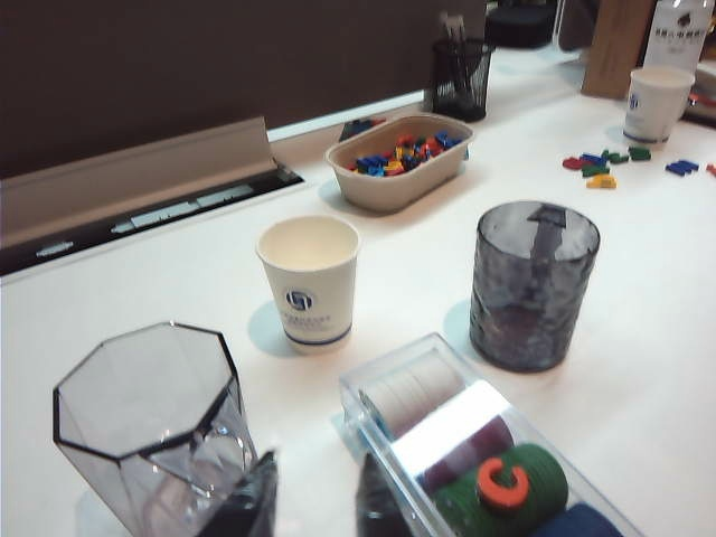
Input: So how far away from us is the spot at <643, 470> in this picture (mm)? Return JSON.
Output: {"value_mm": 297}
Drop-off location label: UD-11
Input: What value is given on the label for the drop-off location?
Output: UD-11
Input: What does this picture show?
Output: A white tabletop holds clear and dark tumblers, paper cups, a clear case of thread spools, and a container of small colourful pieces, with gripper tips at the bottom edge.
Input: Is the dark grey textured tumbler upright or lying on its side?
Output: Upright
Input: Need depth of the paper cup located at <308, 281> from the camera. Use mm. Return JSON.
Output: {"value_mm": 329}
